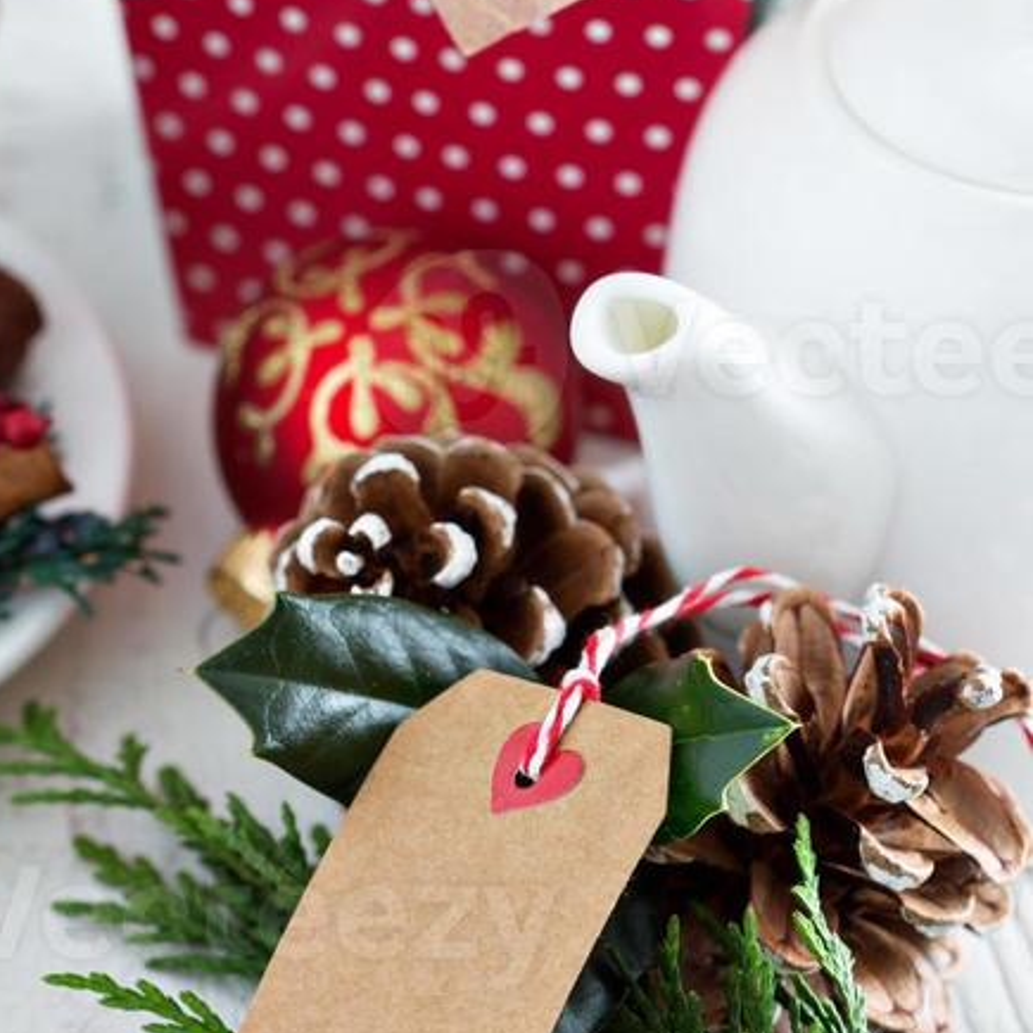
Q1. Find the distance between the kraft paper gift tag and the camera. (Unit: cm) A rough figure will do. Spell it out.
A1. forty-eight centimetres

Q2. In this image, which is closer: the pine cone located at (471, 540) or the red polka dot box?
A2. the pine cone

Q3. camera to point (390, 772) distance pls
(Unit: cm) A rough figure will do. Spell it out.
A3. forty-nine centimetres

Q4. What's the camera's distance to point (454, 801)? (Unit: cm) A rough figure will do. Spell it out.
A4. forty-nine centimetres

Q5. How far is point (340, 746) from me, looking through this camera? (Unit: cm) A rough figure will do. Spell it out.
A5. fifty centimetres

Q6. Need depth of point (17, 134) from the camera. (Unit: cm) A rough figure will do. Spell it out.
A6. sixty-nine centimetres

